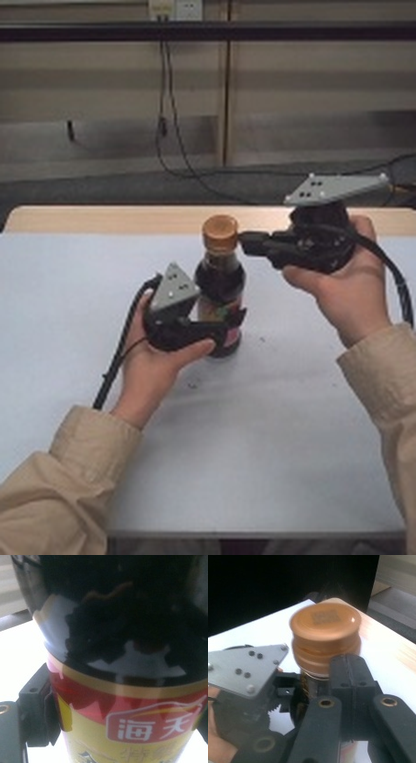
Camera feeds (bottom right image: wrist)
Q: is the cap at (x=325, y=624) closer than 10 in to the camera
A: yes
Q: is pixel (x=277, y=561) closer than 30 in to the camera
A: no
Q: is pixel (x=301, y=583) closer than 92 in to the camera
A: yes
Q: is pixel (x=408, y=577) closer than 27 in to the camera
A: no
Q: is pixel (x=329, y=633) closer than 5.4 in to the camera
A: yes
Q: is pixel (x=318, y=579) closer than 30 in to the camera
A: no
